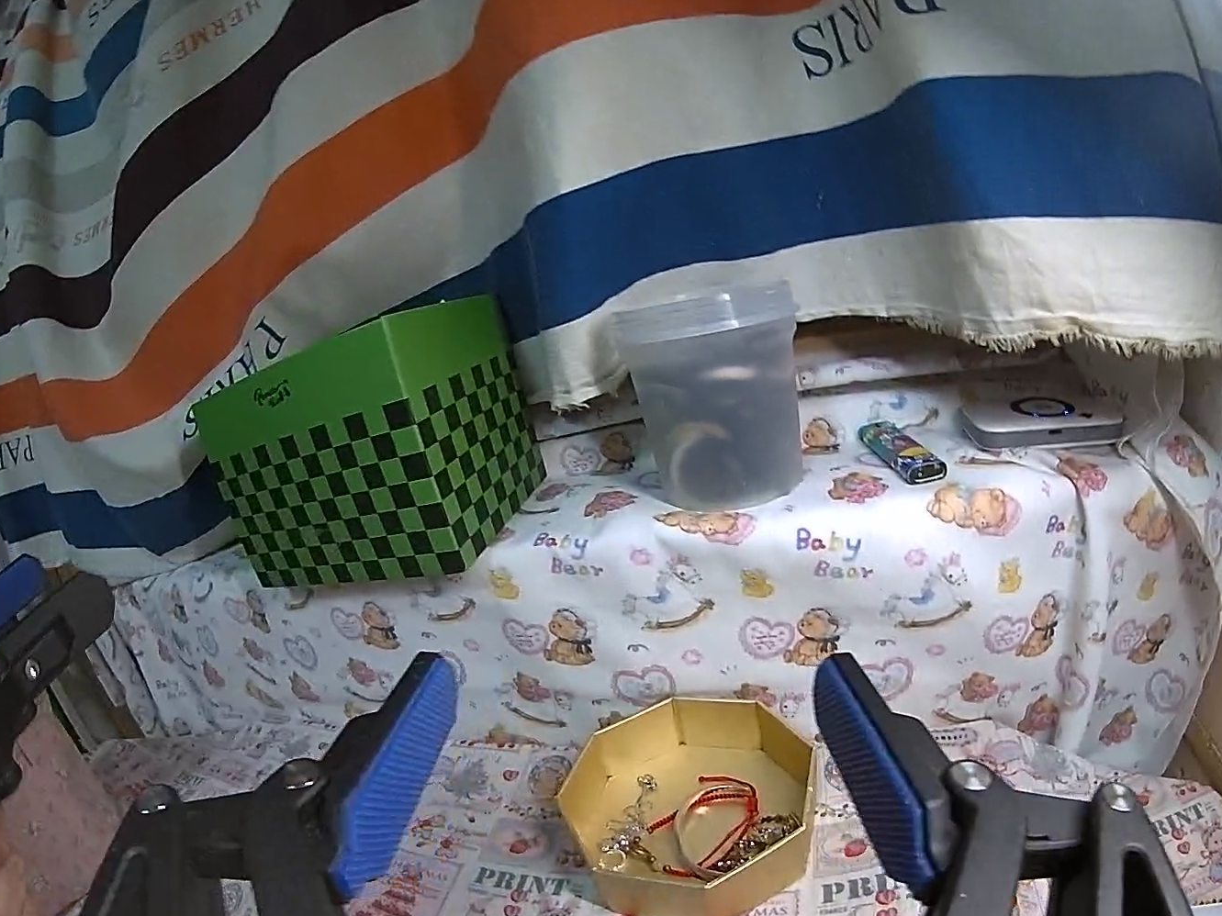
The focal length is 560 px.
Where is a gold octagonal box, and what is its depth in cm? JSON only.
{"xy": [729, 896], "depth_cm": 18.9}
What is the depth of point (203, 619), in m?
0.377
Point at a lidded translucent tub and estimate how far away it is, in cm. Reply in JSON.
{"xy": [715, 405], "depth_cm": 25.5}
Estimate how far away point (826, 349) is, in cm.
34.2
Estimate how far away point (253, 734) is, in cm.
38.4
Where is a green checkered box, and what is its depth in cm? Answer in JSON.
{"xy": [380, 460], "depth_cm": 25.4}
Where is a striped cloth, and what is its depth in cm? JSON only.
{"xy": [637, 120], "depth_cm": 23.2}
